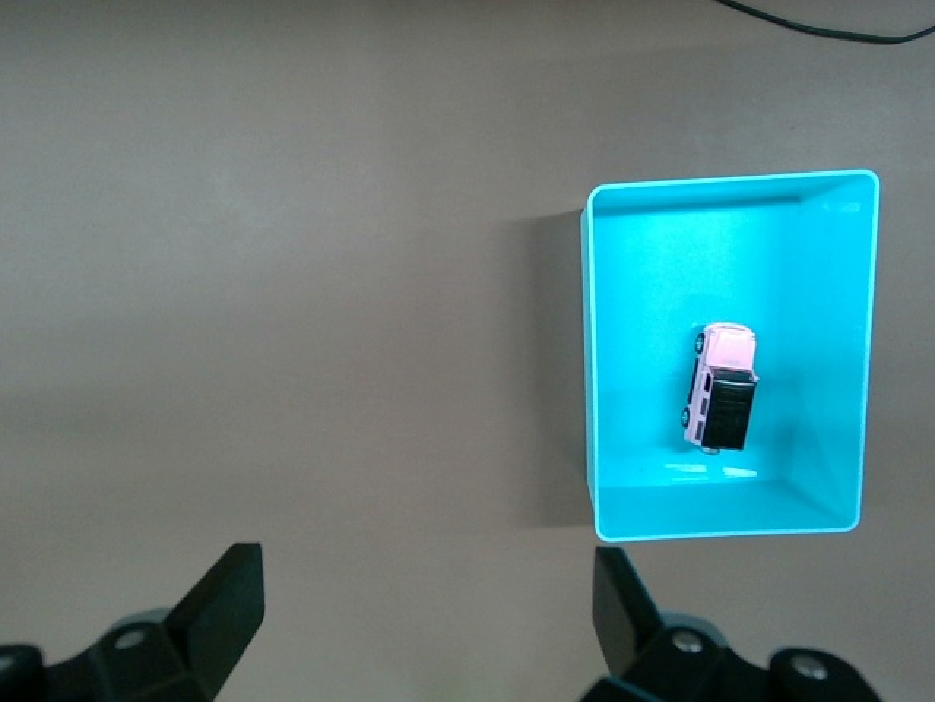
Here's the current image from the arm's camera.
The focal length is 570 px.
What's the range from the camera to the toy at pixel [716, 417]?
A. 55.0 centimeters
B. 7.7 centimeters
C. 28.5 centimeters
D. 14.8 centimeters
A.
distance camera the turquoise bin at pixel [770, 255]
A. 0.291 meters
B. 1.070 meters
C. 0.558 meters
C.
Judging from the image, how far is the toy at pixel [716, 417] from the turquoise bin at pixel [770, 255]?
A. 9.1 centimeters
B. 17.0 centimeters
B.
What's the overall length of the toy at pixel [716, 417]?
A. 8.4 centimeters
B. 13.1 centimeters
B.
